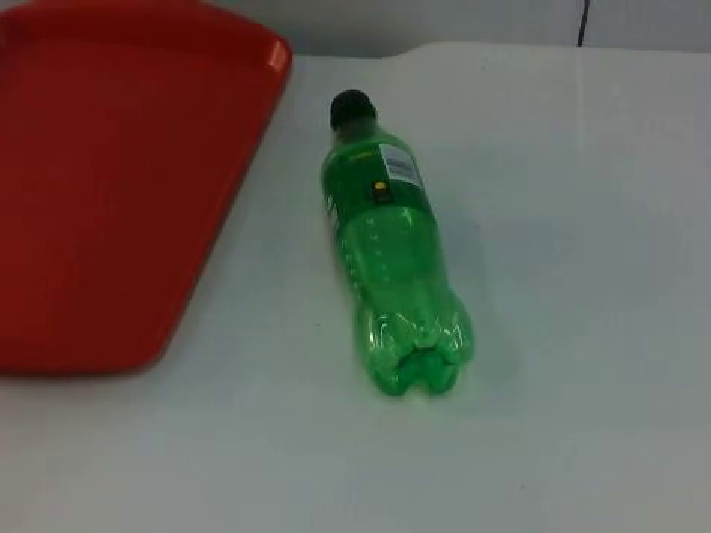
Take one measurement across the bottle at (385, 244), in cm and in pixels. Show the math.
Actual size ≈ 5.6 cm
Edge pixels: (343, 259), (436, 227)
Size in pixels = √((436 − 343)² + (259 − 227)²) = 98 px
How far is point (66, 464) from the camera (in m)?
0.473
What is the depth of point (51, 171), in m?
0.624
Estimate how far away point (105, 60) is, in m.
0.711
